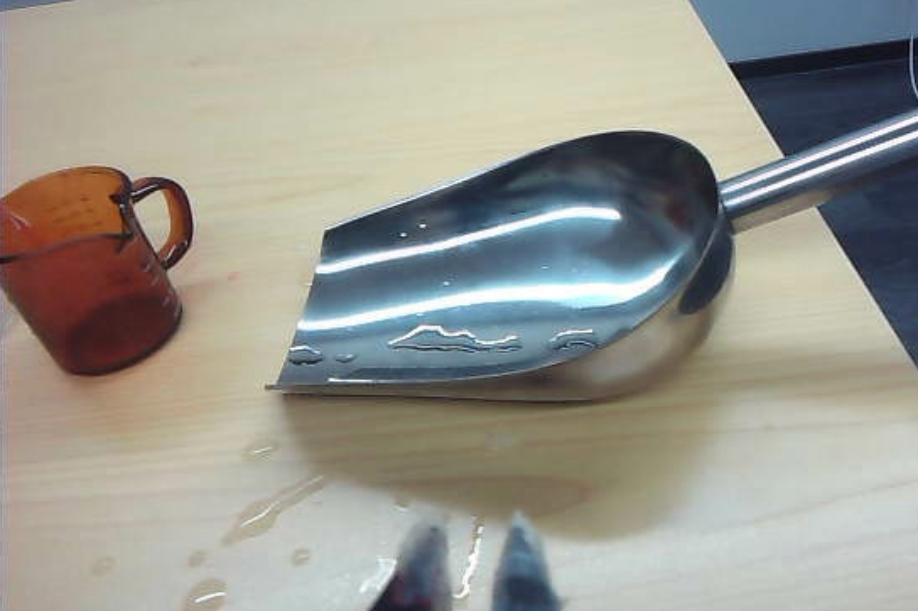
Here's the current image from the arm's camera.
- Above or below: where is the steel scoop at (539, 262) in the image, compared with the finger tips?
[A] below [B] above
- B
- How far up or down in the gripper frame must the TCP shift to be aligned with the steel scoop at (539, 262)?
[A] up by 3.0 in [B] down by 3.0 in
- B
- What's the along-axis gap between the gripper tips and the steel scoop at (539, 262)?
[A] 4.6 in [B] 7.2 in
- B
